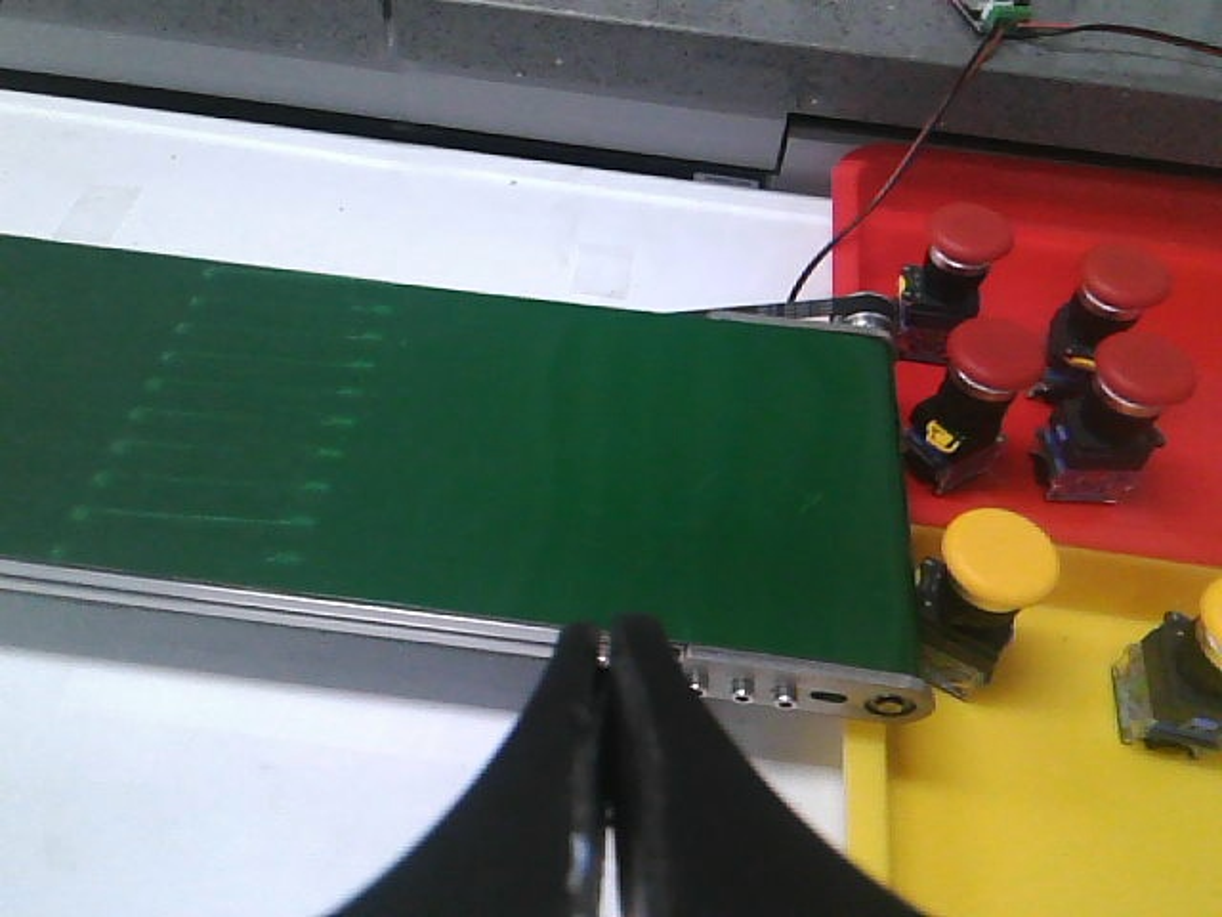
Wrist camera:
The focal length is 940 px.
Q: Imagine the robot picked up the yellow button at x=999, y=554 and placed it at the red tray at x=1062, y=209. Would it have moved the object closer to the camera or farther from the camera?
a) farther
b) closer
A: a
Q: compared to the red tray at x=1062, y=209, is the yellow tray at x=1007, y=803 closer to or farther from the camera?
a) closer
b) farther
A: a
Q: In the image, does the red tray at x=1062, y=209 appear up or down from the yellow tray at x=1007, y=803?
a) down
b) up
A: b
Q: Is the red button at x=995, y=352 slimmer than 3.4 inches?
a) Yes
b) No
A: a
Q: relative to the red tray at x=1062, y=209, is the red button at x=995, y=352 down or up in the photo
a) up
b) down
A: b
Q: In the displayed image, does the yellow button at x=999, y=554 lie down or up relative to the red tray at x=1062, y=209?
a) down
b) up
A: a
